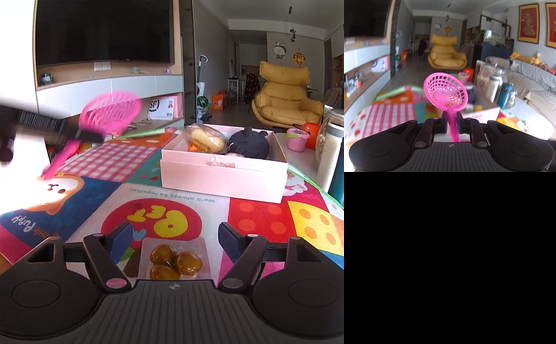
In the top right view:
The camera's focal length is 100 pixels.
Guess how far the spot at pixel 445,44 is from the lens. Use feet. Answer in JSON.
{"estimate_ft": 7.6}
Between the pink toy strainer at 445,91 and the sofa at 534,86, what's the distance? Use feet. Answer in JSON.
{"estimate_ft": 5.6}
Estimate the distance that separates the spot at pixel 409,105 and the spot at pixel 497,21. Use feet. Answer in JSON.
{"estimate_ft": 9.2}
